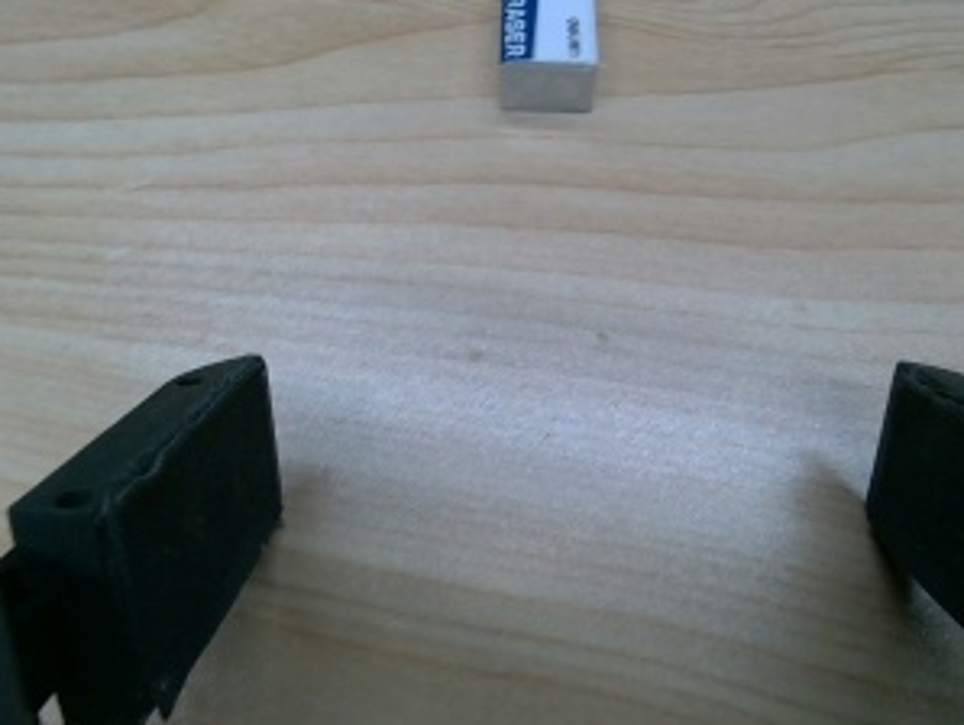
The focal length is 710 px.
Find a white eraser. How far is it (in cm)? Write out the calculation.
Position in the image: (551, 56)
Endpoints: (503, 48), (596, 48)
Apparent size = 596 - 503 = 93 px
Physical size: about 1.7 cm
Distance = focal length * physical size / apparent size = 710 * 1.7 / 93 = 13.0 cm
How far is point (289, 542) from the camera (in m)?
0.097
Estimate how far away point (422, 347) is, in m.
0.111
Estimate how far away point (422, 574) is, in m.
0.095
